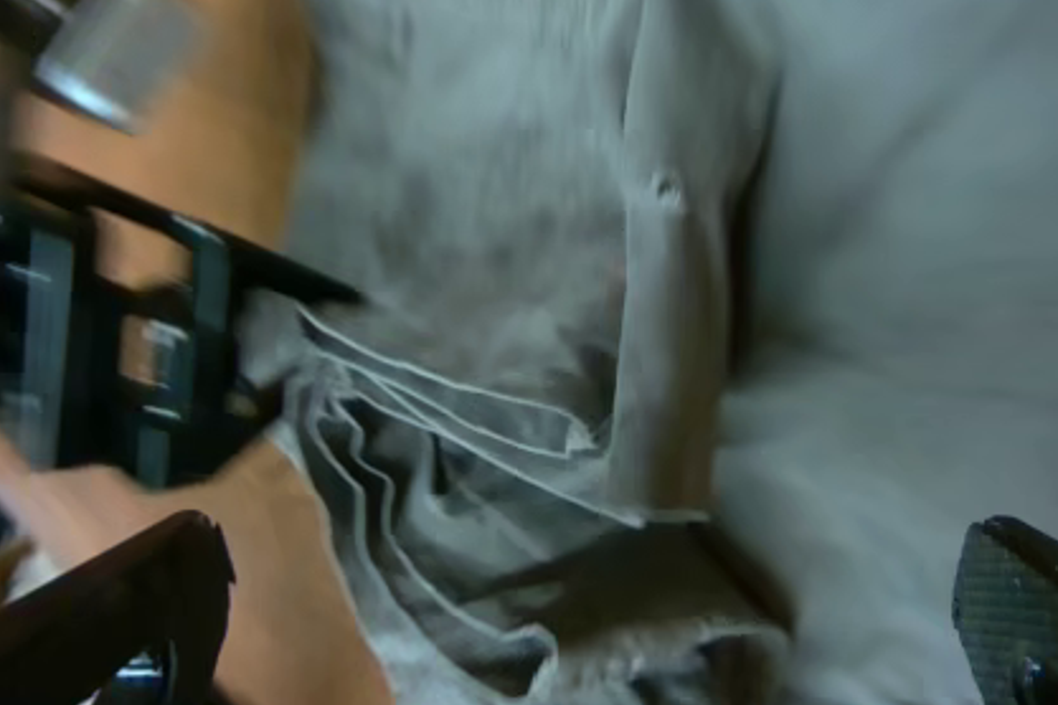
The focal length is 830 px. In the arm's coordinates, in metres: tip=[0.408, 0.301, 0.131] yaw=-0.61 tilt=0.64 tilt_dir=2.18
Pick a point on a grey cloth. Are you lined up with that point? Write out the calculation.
Grey cloth: at (945, 133)
Going straight down, the gripper lands at: (908, 304)
Gap right in the image: about 0.005 m
Gap up in the image: about 0.041 m
Image right, in the arm's axes = (cos(yaw), sin(yaw)) = (cos(-0.61), sin(-0.61)) = (0.820, -0.573)
Image up, in the arm's axes = (-sin(yaw), cos(yaw)) = (0.573, 0.820)
Move = gap right * image right + gap up * image up = 0.005 * (0.820, -0.573) + 0.041 * (0.573, 0.820) = (0.028, 0.031) m
Target = tip + move = (0.408, 0.301) + (0.028, 0.031) = (0.436, 0.332) m
Length of the move = sqrt(0.028^2 + 0.031^2) = 0.042 m
Lined up (within 0.02 m)? 0.042 >= 0.02, so no
